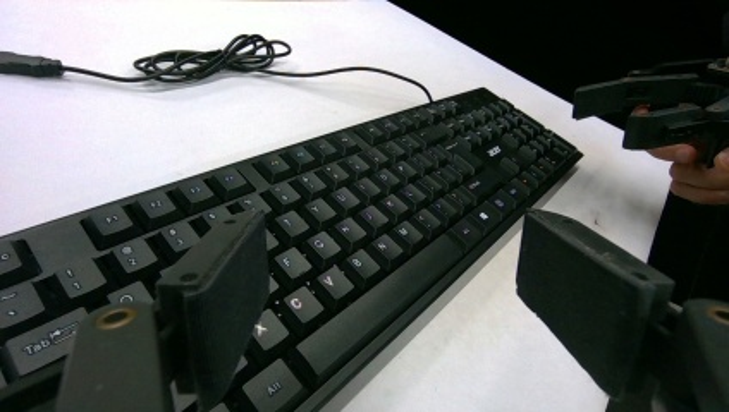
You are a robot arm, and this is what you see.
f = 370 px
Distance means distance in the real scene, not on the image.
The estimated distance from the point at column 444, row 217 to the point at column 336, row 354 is 112 mm.
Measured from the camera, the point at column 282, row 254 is 173 mm away.
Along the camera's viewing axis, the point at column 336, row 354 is 150 mm out.
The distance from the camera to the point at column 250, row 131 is 268 mm.
